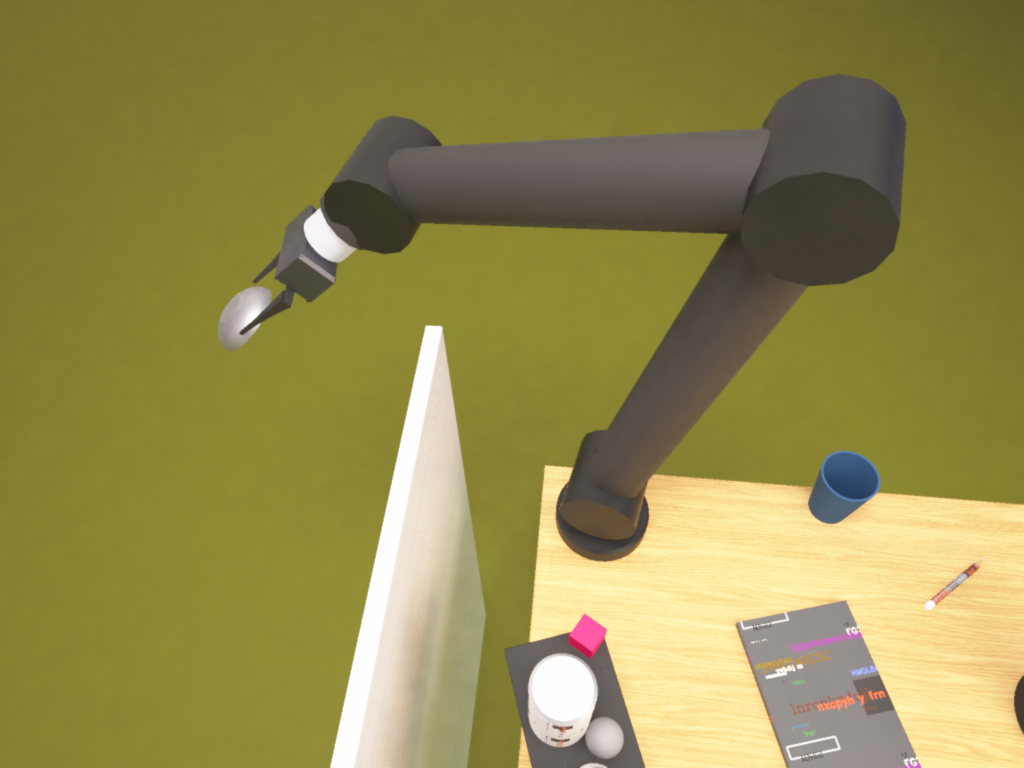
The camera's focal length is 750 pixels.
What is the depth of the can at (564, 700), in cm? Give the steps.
True size ≈ 6.3 cm
Edges: (528, 700), (595, 700)
Size in pixels = 595 − 528 = 67 px
Depth = focal length × true size / size in pixels = 750 × 6.3 / 67 = 70.5 cm
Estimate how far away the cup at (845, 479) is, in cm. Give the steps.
True size ≈ 10.5 cm
Edges: (809, 507), (869, 462)
Size in pixels = √((869 − 809)² + (507 − 462)²) = 75 px
Depth = focal length × true size / size in pixels = 750 × 10.5 / 75 = 105.0 cm
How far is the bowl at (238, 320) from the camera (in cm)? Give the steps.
True size ≈ 8.8 cm
Edges: (222, 345), (261, 287)
Size in pixels = √((261 − 222)² + (345 − 287)²) = 70 px
Depth = focal length × true size / size in pixels = 750 × 8.8 / 70 = 94.3 cm
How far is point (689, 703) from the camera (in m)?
0.97
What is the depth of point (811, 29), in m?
3.30
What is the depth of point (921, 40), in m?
3.24
